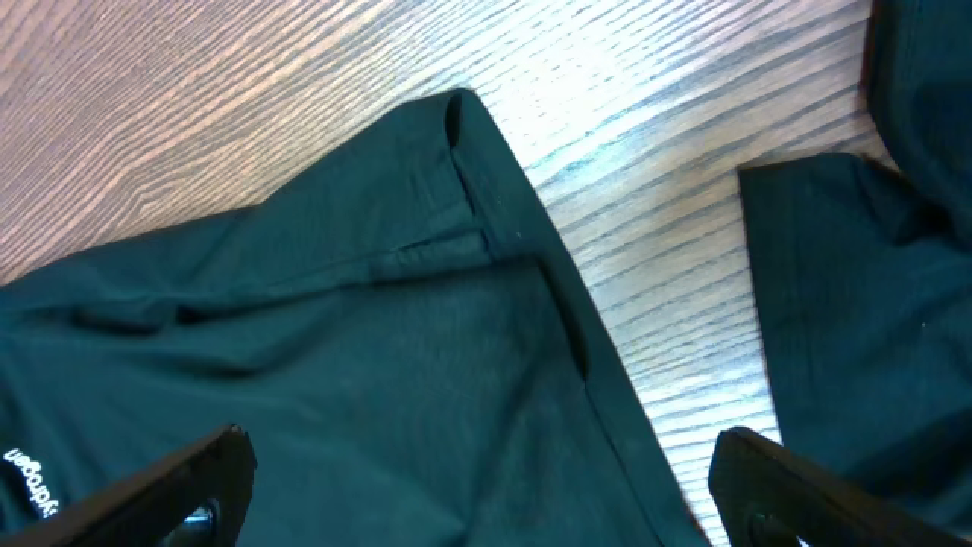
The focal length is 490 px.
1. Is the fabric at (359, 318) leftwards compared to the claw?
Yes.
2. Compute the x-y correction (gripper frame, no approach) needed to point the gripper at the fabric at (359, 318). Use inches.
2.6 in to the left, then 2.3 in down.
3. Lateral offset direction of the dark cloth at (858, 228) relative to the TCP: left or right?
Right.
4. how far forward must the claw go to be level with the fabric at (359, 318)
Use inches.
Roughly 6.1 in.
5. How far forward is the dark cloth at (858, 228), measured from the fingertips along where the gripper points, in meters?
Roughly 0.106 m.
